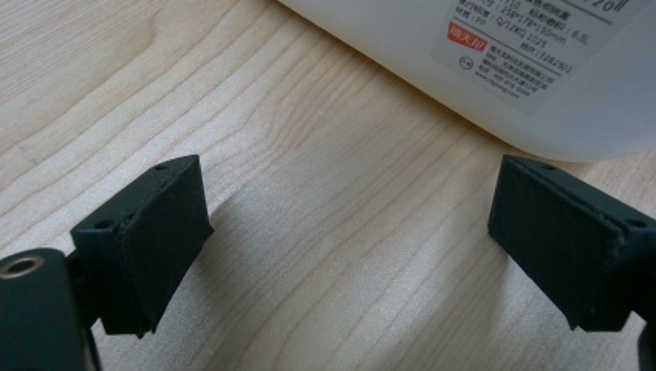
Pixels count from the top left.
**which of the point at (x=481, y=347) and the point at (x=140, y=319) does the camera see from farther away
Format: JSON**
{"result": "point at (x=481, y=347)"}

**What is the distance between the camera and the point at (x=508, y=163), in centimeters? Format: JSON**
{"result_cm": 8.2}

**Is the point at (x=150, y=224) in front of the point at (x=31, y=122), as seen from the camera? Format: JSON**
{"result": true}

**Taking depth into account, what's the distance between the point at (x=140, y=319) and the point at (x=150, y=224), in centimeters? Format: JSON**
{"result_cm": 1.8}

**So how far away from us is the point at (x=344, y=98) in this picture, in centimeters? Format: JSON**
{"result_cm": 11.7}

**Determine the distance from the point at (x=344, y=98) to the point at (x=481, y=347). (Unit: centimeters) Format: JSON**
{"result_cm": 8.6}

